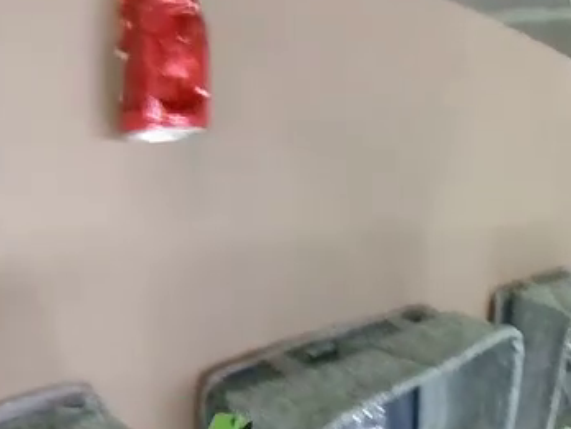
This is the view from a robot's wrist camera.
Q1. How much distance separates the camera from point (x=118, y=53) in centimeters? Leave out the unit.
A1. 34.8

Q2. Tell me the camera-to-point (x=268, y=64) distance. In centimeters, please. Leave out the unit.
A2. 42.7

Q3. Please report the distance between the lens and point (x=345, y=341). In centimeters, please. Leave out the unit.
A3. 47.3

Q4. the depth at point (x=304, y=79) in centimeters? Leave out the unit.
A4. 45.1

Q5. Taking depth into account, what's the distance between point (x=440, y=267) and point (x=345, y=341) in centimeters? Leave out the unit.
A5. 16.3

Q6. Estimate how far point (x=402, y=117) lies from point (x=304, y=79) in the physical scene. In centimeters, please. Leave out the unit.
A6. 12.6

